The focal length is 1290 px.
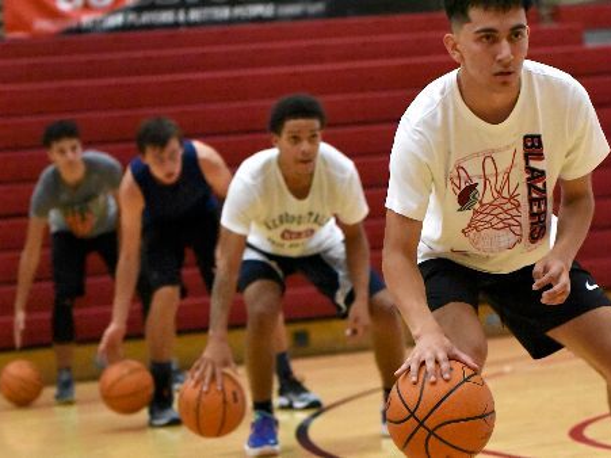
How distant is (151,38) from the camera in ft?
33.4

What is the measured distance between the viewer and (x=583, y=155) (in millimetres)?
3821

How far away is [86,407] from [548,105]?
4631 mm

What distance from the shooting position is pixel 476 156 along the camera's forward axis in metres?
3.74

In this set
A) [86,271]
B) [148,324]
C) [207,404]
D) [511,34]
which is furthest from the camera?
[86,271]

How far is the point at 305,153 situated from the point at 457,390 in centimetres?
226

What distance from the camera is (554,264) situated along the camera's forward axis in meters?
3.53

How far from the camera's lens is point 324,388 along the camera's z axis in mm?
7623

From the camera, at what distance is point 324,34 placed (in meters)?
10.5

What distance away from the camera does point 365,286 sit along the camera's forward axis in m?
5.69

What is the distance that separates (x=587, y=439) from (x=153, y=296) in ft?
7.99

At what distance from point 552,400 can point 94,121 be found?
441 centimetres

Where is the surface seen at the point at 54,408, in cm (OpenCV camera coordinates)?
(-151, 108, 771)

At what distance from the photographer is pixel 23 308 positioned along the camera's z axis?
7.94 metres

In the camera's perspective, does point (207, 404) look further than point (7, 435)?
No

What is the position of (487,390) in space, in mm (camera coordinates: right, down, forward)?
(494, 441, 3505)

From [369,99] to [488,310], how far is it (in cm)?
188

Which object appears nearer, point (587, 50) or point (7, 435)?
point (7, 435)

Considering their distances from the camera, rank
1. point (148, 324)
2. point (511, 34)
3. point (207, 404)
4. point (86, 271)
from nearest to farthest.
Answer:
point (511, 34), point (207, 404), point (148, 324), point (86, 271)

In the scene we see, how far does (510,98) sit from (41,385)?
189 inches

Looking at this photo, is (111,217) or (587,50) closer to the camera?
(111,217)

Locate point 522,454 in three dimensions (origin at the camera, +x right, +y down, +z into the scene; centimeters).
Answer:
(87, 90, 516)

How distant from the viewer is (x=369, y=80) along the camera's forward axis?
10.1 meters
